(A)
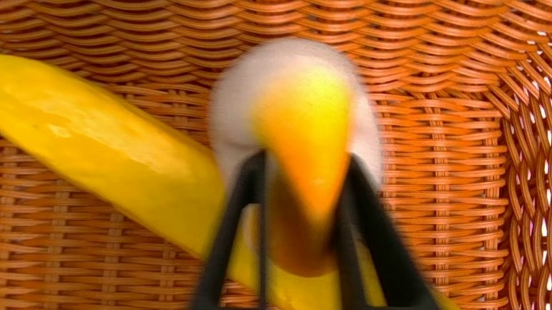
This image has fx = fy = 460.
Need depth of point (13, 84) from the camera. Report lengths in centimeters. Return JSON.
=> {"value_cm": 15.8}
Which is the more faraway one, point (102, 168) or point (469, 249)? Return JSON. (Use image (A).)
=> {"value": "point (469, 249)"}
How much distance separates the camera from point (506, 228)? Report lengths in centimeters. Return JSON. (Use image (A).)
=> {"value_cm": 20.9}
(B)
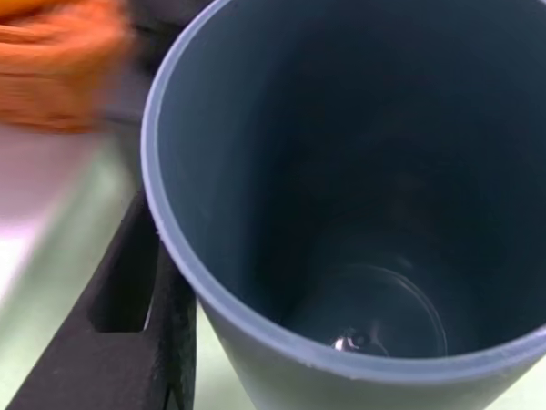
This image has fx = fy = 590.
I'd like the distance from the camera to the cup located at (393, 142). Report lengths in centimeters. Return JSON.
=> {"value_cm": 13.2}
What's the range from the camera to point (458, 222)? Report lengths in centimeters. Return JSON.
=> {"value_cm": 13.7}
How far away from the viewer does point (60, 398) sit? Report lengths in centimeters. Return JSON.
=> {"value_cm": 7.5}
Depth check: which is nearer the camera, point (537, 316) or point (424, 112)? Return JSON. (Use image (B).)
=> {"value": "point (537, 316)"}
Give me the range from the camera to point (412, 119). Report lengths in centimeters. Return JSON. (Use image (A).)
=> {"value_cm": 21.3}
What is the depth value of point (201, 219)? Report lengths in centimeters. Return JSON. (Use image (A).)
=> {"value_cm": 16.2}
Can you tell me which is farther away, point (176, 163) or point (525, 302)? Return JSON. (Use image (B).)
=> {"value": "point (525, 302)"}
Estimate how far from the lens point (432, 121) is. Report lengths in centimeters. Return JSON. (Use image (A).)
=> {"value_cm": 21.3}
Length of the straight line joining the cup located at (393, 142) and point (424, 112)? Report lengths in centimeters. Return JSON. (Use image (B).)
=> {"value_cm": 1.3}
